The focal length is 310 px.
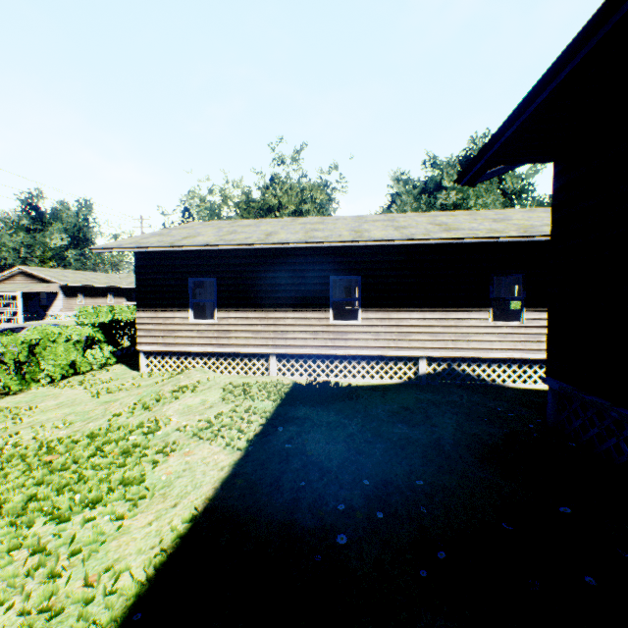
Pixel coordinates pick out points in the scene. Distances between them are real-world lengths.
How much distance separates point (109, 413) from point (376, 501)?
6.00 m

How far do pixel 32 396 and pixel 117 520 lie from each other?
8.77 meters

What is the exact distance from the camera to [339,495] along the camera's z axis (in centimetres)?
334

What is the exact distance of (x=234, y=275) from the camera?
35.8 feet

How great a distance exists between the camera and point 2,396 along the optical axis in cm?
916

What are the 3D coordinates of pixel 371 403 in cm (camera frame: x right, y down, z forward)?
(112, 176, 615)

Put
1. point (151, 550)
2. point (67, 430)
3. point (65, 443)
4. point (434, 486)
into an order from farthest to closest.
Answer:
point (67, 430) > point (65, 443) > point (434, 486) > point (151, 550)

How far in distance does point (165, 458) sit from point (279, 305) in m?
7.23

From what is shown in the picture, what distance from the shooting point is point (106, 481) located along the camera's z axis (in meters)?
3.48

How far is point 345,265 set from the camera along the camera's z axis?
10.4 meters

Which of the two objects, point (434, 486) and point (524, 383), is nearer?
point (434, 486)

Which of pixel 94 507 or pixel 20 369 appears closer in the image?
pixel 94 507

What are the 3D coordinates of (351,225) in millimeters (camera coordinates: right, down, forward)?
(1455, -3420, 12094)

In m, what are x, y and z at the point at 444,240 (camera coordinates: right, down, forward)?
(3.61, -2.03, 8.73)

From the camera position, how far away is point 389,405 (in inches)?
238

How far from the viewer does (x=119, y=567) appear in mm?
2398

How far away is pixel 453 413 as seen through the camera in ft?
18.4

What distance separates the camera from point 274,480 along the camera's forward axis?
3609mm

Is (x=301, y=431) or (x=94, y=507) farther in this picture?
(x=301, y=431)

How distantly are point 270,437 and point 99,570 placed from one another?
2499 mm

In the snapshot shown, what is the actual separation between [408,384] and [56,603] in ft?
31.0

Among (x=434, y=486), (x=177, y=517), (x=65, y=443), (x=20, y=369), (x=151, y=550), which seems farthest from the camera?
(x=20, y=369)

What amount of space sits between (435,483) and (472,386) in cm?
746
